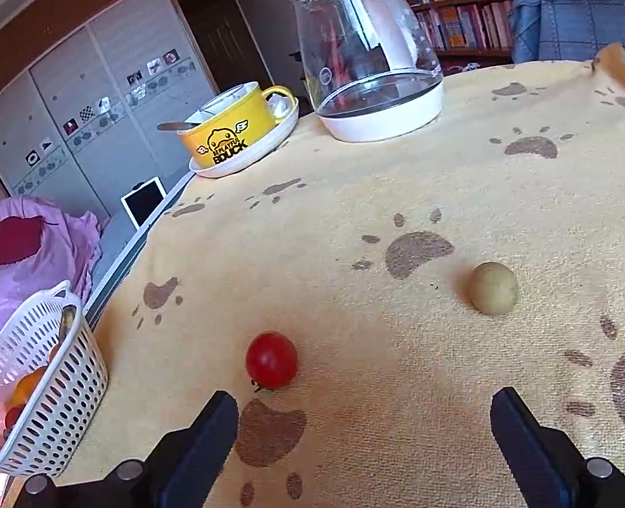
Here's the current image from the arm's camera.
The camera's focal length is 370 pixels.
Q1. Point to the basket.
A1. (63,384)

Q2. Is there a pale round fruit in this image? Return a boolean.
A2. True

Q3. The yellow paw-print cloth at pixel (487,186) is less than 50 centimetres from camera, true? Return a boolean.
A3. True

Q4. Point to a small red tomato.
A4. (272,360)

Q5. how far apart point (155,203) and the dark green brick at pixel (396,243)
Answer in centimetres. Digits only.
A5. Dark green brick not visible

